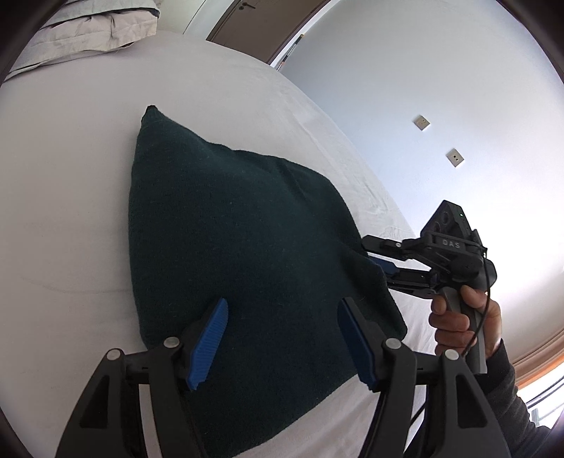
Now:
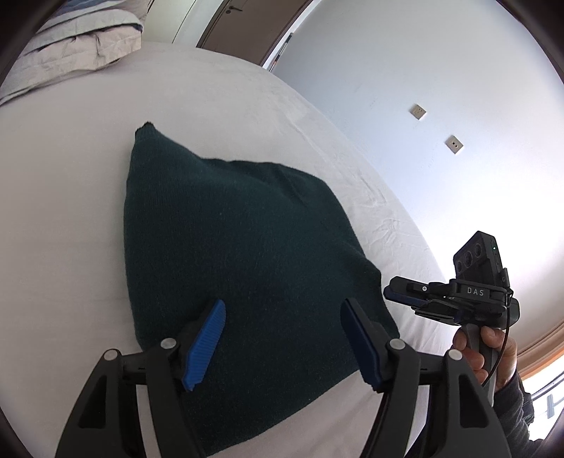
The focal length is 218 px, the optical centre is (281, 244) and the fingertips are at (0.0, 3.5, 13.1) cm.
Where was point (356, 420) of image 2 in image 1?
[357, 422]
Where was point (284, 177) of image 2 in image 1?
[288, 172]
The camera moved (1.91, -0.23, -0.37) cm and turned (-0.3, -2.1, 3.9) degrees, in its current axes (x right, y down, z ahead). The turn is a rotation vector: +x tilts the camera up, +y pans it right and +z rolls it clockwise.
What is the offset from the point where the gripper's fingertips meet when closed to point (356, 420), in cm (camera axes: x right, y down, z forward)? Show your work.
Same point in image 1: (357, 422)
Lens distortion: too large to triangulate
Estimated depth ~ 15.0 cm
Right of the camera ~ 7.3 cm
Down from the camera ~ 17.2 cm
From the fingertips = (right, down, depth) - fingertips = (7.3, 17.2, 15.0) - (0.0, 3.5, 13.1) = (7.3, 13.7, 1.9) cm
If I closed now, would that point be between the fingertips? no
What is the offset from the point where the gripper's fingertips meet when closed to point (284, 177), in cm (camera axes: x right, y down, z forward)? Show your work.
Same point in image 1: (288, 172)
Lens distortion: small
With the camera's turn undone = (288, 172) rotated by (0.3, 2.1, -3.9) degrees = (291, 170)
Parallax in x = 291 - 284 = 7 px, too small to triangulate
Estimated depth ~ 24.6 cm
Right of the camera ~ 0.3 cm
Down from the camera ~ -7.8 cm
From the fingertips = (right, down, depth) - fingertips = (0.3, -7.8, 24.6) - (0.0, 3.5, 13.1) = (0.3, -11.3, 11.5) cm
If I closed now, would that point be between the fingertips? no
